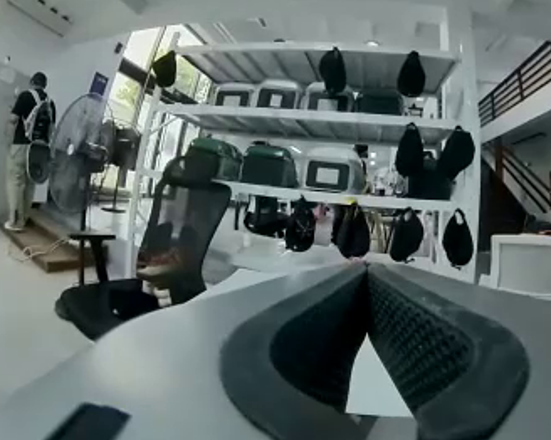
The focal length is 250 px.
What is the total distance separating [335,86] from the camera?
1.138 meters

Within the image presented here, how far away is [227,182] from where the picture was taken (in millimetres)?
1405

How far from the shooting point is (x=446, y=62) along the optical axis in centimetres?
98.8

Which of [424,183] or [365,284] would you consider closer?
[365,284]

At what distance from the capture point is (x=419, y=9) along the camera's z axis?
1.327m

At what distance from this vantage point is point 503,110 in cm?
349.5

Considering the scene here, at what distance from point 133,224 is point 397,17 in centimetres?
255.7

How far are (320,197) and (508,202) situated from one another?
4197mm

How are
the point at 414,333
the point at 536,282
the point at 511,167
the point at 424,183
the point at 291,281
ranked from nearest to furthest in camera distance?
the point at 414,333, the point at 291,281, the point at 536,282, the point at 424,183, the point at 511,167

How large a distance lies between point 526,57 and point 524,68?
8.52 inches

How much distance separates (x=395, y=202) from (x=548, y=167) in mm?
4929

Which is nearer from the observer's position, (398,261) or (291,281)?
(291,281)

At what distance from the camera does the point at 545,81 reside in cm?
221.1

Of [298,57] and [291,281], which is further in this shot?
[298,57]

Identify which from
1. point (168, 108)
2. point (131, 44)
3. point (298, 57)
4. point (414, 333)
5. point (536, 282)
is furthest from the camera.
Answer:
point (131, 44)

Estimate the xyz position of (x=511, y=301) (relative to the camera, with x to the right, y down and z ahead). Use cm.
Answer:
(7.2, 3.3, 6.1)

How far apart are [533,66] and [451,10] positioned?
11.843ft

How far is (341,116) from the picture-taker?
115.6cm

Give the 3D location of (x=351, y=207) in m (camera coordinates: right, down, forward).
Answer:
(0.348, -0.049, 1.156)

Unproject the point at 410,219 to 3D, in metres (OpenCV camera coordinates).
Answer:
(0.589, 0.021, 1.036)

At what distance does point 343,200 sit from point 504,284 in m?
0.897

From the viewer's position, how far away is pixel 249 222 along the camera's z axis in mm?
2452

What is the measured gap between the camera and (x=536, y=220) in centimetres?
160.0
